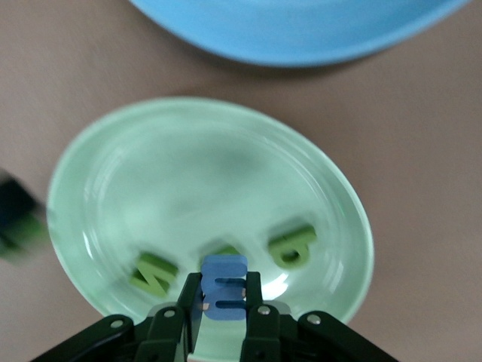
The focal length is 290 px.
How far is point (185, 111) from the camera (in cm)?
15.4
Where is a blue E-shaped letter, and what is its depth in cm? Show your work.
Position in the image: (224, 296)
Opposite edges: (224, 255), (224, 320)
Span in the image = 320 − 255 = 65 px
Physical span ≈ 3.4 cm
Distance = focal length × physical span ÷ span in the image = 290 × 3.4 ÷ 65 = 15.2 cm
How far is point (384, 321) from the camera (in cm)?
22.6
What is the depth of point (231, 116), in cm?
15.3
